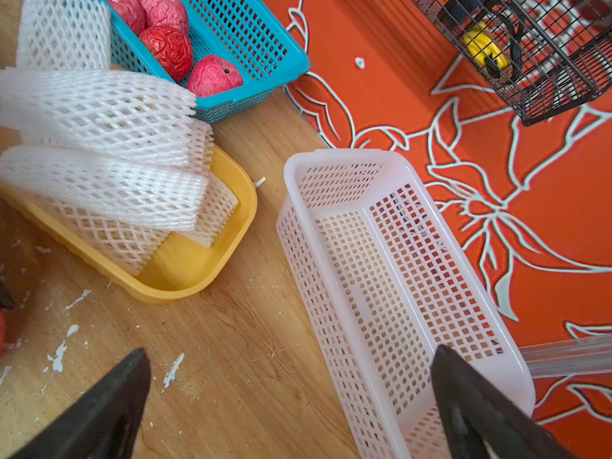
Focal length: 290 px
Relative to my gripper, is the white basket seen at (x=390, y=286) on the left or the right?
[A] right
[B] left

[A]

Tell the distance of the fingers tips to the yellow tray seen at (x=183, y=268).
[A] 14.5 cm
[B] 25.1 cm

[B]

